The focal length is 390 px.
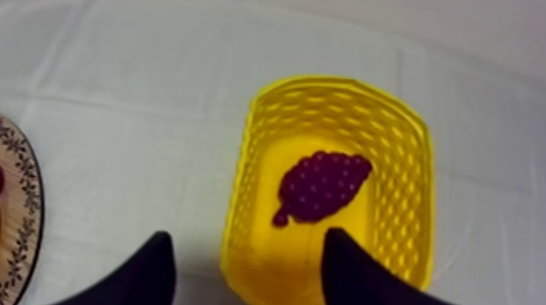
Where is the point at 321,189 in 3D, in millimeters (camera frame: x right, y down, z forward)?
(47, 36, 373)

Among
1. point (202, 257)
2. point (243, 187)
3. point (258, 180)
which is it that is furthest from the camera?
point (258, 180)

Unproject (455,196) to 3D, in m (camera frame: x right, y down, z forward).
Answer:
(0.220, 0.052, 0.427)

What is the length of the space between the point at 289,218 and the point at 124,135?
201mm

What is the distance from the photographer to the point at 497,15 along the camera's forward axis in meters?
0.45

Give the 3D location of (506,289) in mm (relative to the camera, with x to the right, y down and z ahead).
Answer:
(286, 166, 388)

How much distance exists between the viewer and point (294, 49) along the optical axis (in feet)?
1.57

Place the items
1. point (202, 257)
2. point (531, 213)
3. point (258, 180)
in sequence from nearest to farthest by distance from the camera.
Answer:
1. point (202, 257)
2. point (258, 180)
3. point (531, 213)

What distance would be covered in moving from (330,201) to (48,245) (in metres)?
0.30

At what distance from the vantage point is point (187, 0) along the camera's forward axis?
49.1 cm

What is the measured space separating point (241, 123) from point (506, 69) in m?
0.42

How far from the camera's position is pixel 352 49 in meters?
0.49

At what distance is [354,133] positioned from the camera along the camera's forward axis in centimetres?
39.9

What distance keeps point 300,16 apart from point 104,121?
0.29 meters

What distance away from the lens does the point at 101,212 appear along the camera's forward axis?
37.2 cm

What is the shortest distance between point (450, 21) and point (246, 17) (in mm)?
282

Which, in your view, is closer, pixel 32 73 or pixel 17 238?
pixel 17 238

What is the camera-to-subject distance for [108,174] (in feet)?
1.27

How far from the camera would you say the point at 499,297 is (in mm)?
383

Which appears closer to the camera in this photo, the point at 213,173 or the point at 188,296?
the point at 188,296

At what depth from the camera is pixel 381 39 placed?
1.658 ft

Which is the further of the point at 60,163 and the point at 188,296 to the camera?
the point at 60,163

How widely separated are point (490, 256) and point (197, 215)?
346 mm
